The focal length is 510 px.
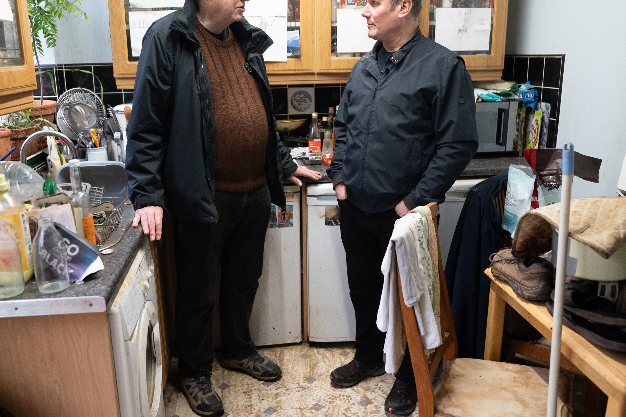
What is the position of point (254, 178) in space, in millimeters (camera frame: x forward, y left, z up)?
(1941, 226, 118)

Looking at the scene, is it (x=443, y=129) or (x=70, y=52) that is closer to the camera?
(x=443, y=129)

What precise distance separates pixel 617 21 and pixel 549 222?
48.9 inches

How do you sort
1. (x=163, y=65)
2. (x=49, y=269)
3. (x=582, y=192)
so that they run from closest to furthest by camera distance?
(x=49, y=269)
(x=163, y=65)
(x=582, y=192)

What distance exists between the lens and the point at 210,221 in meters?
1.75

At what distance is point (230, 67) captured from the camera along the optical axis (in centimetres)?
182

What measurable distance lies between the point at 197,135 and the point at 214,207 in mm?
264

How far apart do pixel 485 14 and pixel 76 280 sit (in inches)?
86.0

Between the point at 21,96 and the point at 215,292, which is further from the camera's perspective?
the point at 215,292

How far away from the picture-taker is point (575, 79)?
7.23 feet

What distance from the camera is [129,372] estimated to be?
127cm

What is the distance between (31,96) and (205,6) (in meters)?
0.67

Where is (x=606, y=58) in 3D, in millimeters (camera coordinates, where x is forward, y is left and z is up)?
(1991, -1141, 587)

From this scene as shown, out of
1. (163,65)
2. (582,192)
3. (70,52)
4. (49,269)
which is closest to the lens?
(49,269)

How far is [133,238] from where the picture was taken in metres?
1.49

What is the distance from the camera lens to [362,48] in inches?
94.2

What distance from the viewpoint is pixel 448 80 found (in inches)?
68.3

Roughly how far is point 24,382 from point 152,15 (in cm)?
168

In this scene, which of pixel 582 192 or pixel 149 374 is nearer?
pixel 149 374

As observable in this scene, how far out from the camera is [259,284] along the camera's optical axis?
2.26m

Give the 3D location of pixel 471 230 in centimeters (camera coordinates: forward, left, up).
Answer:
(184, -56, -7)

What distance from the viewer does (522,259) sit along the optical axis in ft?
4.45

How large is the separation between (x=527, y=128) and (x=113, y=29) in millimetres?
2030
